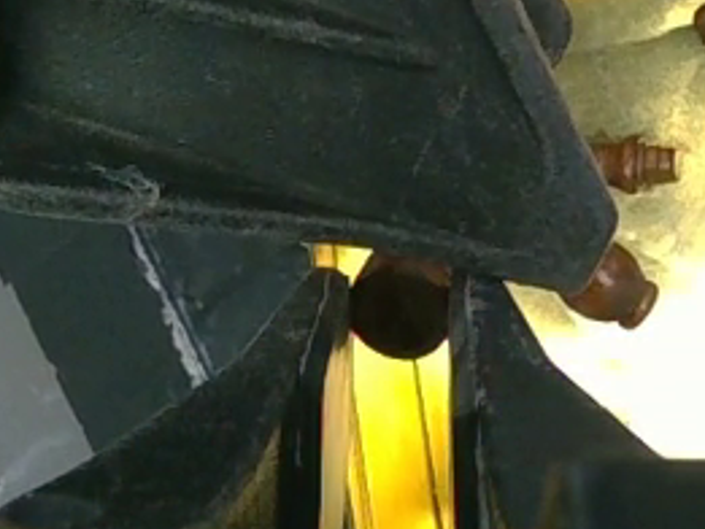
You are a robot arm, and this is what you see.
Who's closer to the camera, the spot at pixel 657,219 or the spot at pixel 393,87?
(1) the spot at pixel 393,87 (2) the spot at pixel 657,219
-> 1
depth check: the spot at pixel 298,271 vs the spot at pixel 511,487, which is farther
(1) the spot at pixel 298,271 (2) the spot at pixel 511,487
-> 1
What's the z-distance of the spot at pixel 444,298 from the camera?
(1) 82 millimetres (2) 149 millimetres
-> 2
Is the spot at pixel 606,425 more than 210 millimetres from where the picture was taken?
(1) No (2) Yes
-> 1
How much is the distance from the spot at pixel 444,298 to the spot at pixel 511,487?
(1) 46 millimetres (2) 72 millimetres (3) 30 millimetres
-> 2
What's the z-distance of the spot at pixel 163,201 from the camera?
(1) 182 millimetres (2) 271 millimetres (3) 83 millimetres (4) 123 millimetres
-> 4
